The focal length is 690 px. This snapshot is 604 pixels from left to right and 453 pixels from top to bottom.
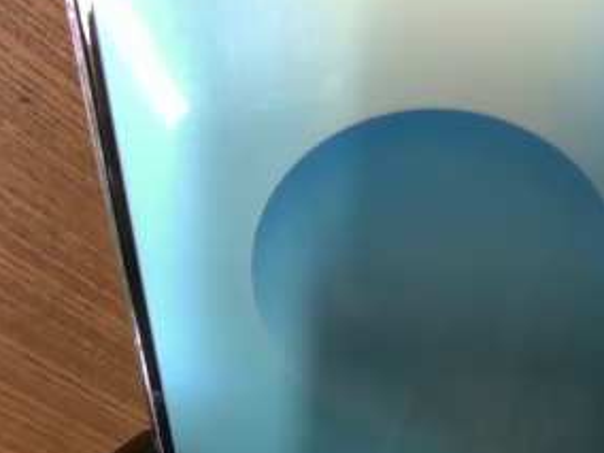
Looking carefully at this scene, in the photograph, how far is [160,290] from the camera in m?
0.08

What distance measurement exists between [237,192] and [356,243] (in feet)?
0.04

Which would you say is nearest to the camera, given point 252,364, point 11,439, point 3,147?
point 252,364

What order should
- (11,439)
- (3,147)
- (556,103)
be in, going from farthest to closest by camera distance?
(11,439) > (3,147) > (556,103)

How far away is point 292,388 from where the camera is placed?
0.280 feet

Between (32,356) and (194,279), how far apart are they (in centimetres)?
13.1

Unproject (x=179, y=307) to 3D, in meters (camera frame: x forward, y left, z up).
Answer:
(0.083, 0.013, -0.009)

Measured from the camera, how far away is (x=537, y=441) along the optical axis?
8.1 centimetres

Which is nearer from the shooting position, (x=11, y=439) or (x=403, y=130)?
(x=403, y=130)

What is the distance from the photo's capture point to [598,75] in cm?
6.2

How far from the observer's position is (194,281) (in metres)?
0.08

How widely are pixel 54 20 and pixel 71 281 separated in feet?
0.21

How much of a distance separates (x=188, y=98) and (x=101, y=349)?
0.14 meters

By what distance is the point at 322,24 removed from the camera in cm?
6.6

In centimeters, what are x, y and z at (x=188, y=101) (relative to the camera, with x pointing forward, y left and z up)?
(7.2, 1.1, 1.2)

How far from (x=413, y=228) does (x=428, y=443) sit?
0.03 m

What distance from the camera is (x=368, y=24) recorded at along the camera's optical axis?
0.07 m

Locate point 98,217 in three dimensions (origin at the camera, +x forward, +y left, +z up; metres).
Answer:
(0.179, 0.048, 0.002)

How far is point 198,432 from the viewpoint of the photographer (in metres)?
0.09

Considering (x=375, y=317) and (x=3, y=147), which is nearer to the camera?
(x=375, y=317)

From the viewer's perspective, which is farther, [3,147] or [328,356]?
[3,147]

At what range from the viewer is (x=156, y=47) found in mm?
70

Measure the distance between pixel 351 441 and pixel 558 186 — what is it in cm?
4.2
